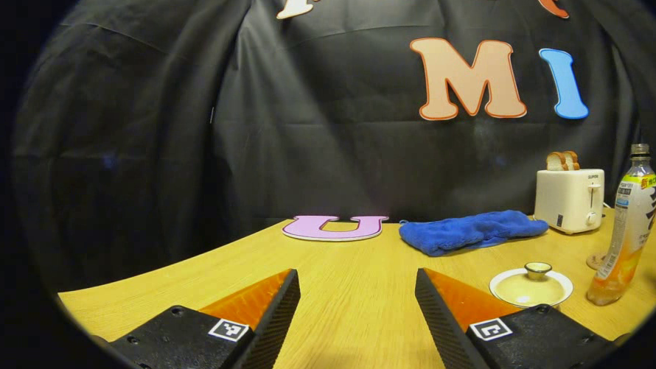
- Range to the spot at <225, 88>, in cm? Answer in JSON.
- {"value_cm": 98.3}
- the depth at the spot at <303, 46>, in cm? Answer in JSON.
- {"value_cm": 89.2}
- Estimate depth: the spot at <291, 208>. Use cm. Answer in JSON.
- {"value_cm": 93.3}
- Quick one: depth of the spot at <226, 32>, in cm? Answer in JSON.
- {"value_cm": 94.6}
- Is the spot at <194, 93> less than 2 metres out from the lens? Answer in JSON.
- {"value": true}
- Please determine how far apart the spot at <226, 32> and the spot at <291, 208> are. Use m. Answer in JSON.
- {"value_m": 1.106}
